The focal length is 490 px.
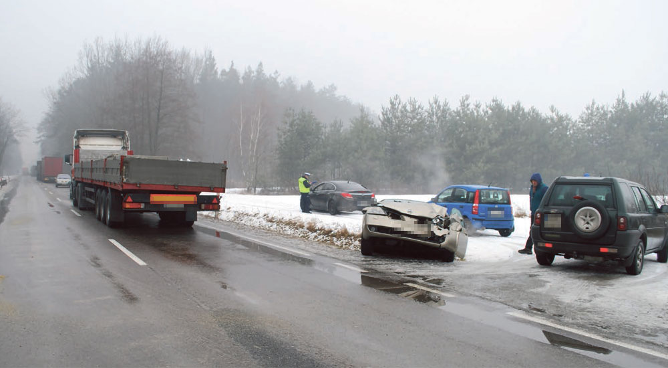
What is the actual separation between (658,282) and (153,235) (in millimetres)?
10497

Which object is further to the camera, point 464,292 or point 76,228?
point 76,228

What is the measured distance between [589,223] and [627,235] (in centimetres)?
58

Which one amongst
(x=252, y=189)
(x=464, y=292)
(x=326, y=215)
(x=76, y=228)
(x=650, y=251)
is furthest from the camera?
(x=252, y=189)

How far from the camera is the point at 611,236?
7.86 metres

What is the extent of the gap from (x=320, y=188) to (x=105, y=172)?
360 inches

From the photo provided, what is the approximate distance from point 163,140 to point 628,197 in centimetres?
5188

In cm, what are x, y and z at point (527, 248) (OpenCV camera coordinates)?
(430, 143, 1084)

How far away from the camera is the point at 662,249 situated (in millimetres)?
9891

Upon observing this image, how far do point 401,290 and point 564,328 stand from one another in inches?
86.0

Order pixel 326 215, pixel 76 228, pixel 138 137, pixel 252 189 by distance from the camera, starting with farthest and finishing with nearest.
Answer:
pixel 138 137 > pixel 252 189 > pixel 326 215 > pixel 76 228

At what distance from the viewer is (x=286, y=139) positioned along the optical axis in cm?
4794

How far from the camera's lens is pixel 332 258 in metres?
9.37

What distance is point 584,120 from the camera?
55875 mm

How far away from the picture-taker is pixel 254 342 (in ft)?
14.2

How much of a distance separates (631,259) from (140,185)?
412 inches

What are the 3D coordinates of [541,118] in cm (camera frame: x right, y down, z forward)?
(2279, -723, 5362)

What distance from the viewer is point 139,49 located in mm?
66625

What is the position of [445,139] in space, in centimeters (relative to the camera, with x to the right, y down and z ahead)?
(1155, -459, 5038)

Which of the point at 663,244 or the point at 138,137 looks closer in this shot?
the point at 663,244

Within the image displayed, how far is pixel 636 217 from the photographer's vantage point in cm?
822

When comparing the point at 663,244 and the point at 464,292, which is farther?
the point at 663,244

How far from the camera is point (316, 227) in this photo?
1334 cm
